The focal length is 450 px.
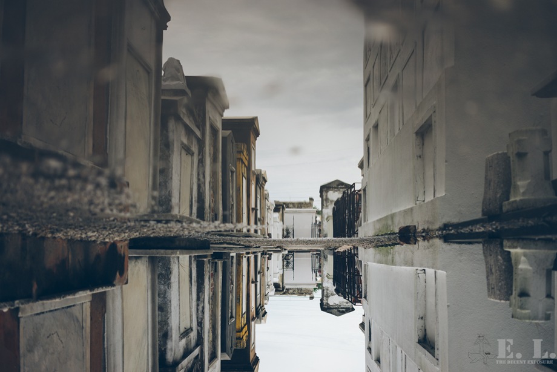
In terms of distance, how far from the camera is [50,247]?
11.4 ft

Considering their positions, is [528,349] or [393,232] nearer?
[528,349]

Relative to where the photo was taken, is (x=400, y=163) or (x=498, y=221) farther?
(x=400, y=163)

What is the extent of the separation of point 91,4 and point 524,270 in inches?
194

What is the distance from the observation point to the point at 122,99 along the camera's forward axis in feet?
18.5

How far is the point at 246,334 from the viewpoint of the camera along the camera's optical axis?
1698 centimetres

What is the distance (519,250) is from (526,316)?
0.54 m

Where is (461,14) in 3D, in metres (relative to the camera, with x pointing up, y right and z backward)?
(2.27, 2.42, -5.89)

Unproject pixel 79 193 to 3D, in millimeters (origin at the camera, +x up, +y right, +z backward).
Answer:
(-72, -1835, -4109)

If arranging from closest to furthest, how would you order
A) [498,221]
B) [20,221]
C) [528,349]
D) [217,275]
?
[20,221], [498,221], [528,349], [217,275]

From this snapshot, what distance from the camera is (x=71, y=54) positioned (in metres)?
4.40

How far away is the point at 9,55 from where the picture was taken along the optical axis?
317cm

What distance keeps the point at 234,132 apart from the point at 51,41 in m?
16.0

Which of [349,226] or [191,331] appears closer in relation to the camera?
[191,331]

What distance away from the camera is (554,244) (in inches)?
130

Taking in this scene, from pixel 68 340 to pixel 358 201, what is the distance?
1690cm

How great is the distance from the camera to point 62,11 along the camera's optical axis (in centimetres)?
418

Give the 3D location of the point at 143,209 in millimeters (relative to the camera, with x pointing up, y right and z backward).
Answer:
(-344, -1969, -6500)

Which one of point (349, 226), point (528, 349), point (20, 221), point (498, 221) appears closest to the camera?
point (20, 221)

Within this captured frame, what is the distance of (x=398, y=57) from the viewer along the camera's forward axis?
30.8ft

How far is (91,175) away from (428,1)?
5.57 m

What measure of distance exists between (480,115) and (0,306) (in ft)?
18.4

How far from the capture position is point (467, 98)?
584cm
